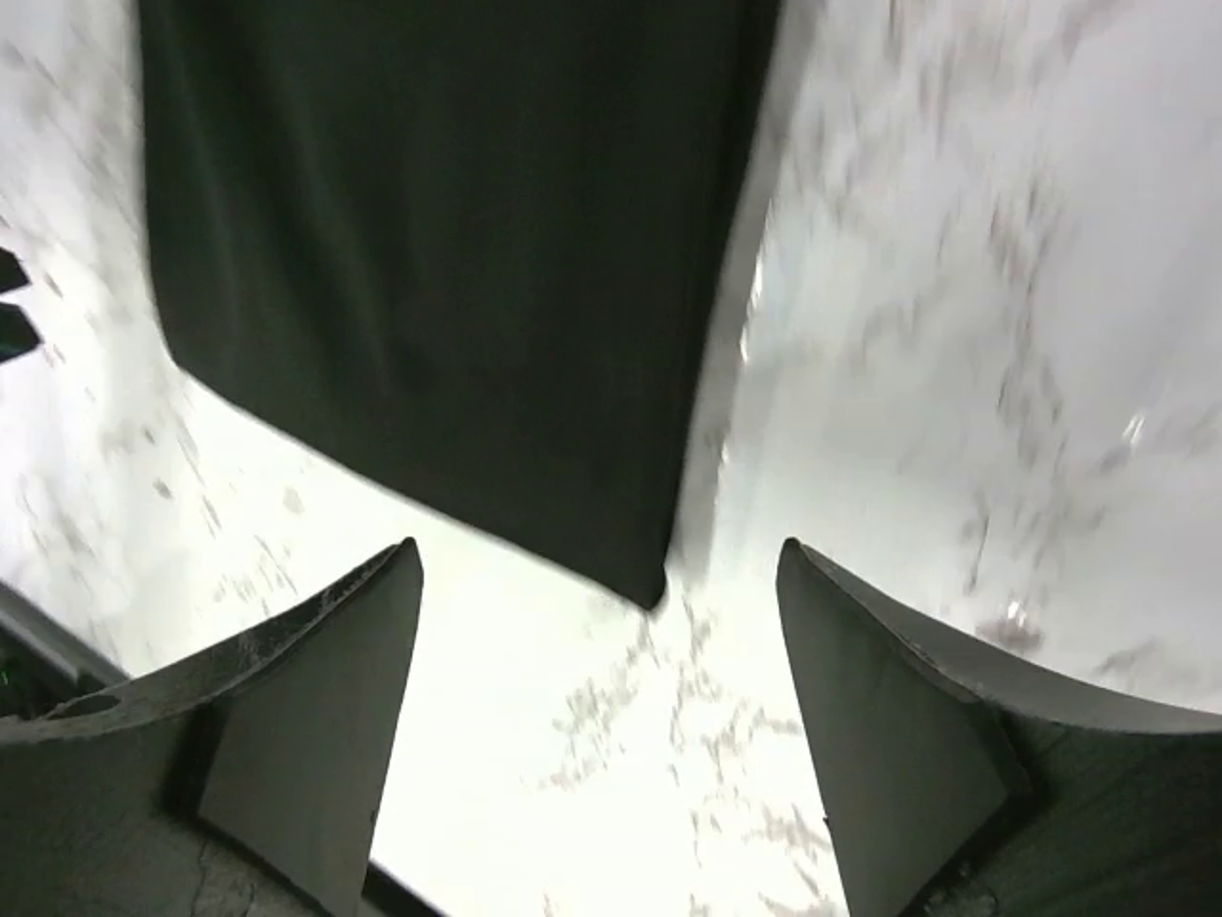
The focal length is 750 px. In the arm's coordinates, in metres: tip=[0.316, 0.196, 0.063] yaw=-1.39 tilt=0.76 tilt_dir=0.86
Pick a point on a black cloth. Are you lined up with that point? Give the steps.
Black cloth: at (440, 220)
Spot straight below the gripper: (706, 487)
Error right in the picture ≈ -0.075 m
Error up in the picture ≈ 0.067 m
Picture right, in the arm's axes = (cos(yaw), sin(yaw)) = (cos(-1.39), sin(-1.39)) = (0.180, -0.984)
Picture up, in the arm's axes = (-sin(yaw), cos(yaw)) = (0.984, 0.180)
Move = error right * picture right + error up * picture up = -0.075 * (0.180, -0.984) + 0.067 * (0.984, 0.180) = (0.052, 0.086) m
New position = tip + move = (0.316, 0.196) + (0.052, 0.086) = (0.368, 0.282) m
Distance to move = sqrt(0.052^2 + 0.086^2) = 0.100 m
Lined up (within 0.02 m)? 0.100 >= 0.02, so no
